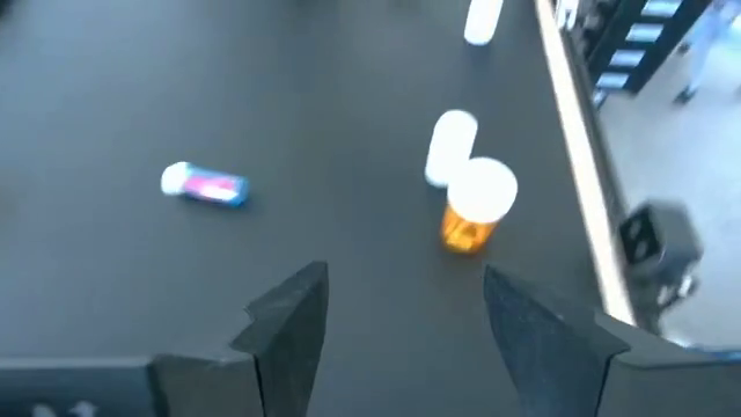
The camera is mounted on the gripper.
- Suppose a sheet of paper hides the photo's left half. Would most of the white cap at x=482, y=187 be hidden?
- No.
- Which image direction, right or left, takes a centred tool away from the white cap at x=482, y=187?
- Left.
